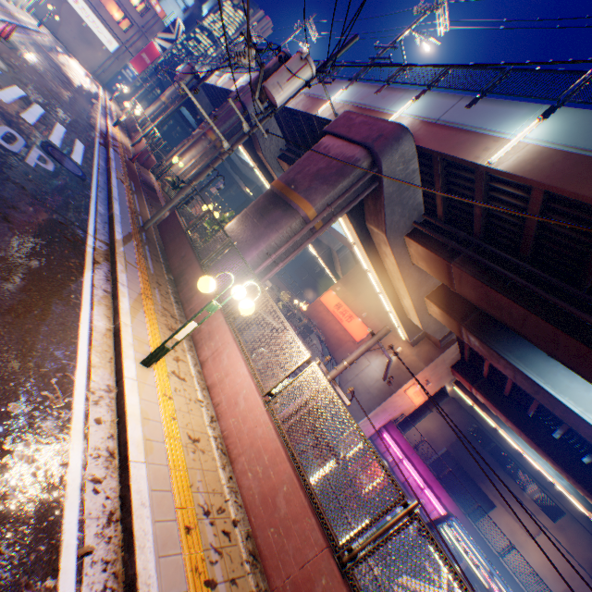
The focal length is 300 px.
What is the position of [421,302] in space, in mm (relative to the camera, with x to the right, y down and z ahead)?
(7298, 404, 17234)

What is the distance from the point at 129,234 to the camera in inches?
354

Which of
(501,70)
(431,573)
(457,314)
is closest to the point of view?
(501,70)

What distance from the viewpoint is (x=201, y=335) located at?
7.28 m

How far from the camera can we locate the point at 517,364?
13281 millimetres

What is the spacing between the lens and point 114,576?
2846 mm

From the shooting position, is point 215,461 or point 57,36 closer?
point 215,461

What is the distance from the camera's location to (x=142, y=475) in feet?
11.9

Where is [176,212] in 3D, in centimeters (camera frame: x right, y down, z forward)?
(-488, -341, 1206)

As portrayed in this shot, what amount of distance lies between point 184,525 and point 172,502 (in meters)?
0.30

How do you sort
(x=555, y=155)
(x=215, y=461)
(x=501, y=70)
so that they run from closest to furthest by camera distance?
(x=215, y=461)
(x=555, y=155)
(x=501, y=70)

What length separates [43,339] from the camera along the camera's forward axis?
4.12 m

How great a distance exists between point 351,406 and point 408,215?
16472mm

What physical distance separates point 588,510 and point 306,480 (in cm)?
2907

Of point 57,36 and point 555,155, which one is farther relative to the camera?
point 57,36

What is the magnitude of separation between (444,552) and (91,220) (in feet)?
32.5

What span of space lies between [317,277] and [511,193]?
57.7m

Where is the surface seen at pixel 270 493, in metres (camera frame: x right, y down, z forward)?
(-0.39, 3.04, 4.55)

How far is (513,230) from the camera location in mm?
9734

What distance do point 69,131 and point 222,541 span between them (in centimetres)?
1565

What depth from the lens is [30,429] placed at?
317 cm

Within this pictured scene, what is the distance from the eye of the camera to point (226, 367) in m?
6.34

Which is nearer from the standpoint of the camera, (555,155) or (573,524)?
(555,155)
